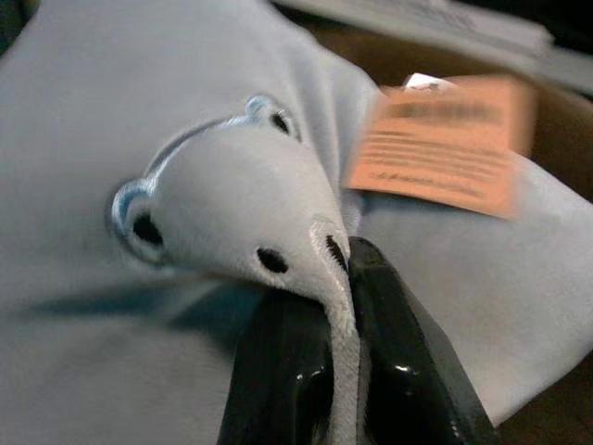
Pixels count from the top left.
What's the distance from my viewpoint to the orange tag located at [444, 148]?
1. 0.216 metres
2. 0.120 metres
2.
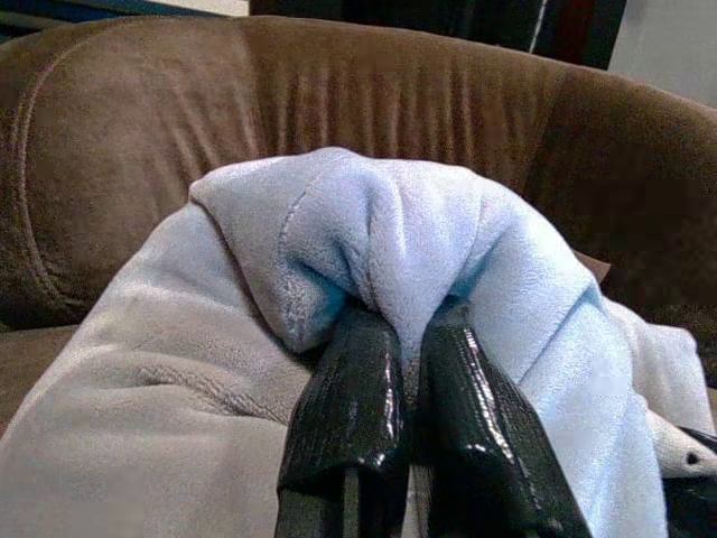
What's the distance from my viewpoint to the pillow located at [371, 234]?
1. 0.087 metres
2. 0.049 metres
1.
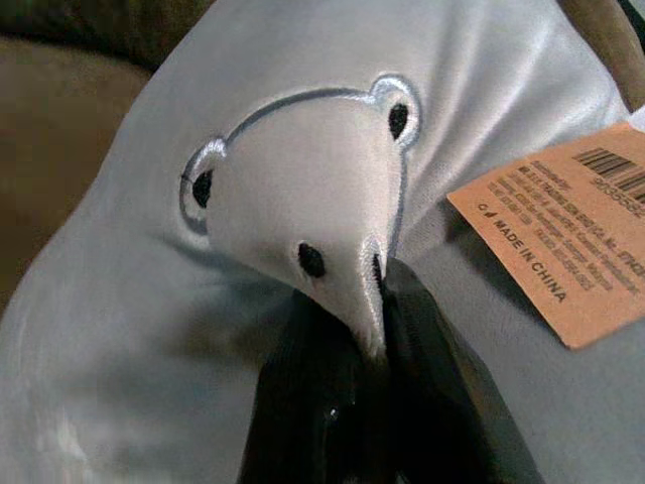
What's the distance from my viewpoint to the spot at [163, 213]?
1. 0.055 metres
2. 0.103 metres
2.
